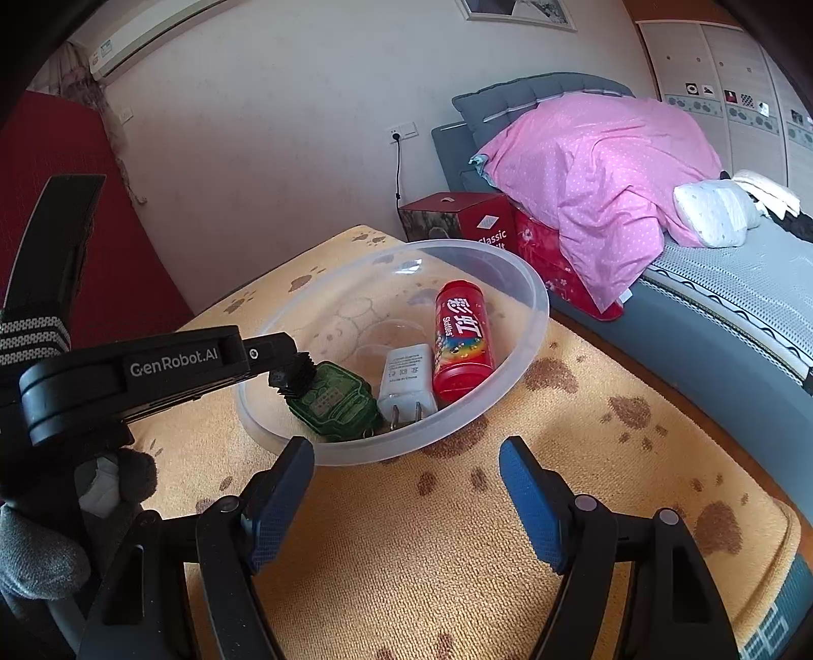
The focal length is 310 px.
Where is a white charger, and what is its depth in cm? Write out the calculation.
Pixel: (405, 397)
Opposite edges: (380, 389), (431, 384)
Size in the image = sqrt((431 - 380)**2 + (389 - 384)**2) = 51 px
True size ~ 2.8 cm
Distance from the camera = focal length * true size / size in the image = 310 * 2.8 / 51 = 17.0 cm
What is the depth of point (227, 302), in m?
0.47
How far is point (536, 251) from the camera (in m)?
1.18
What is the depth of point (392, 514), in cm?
13.6
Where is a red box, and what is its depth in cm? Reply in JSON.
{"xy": [472, 216], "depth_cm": 111.5}
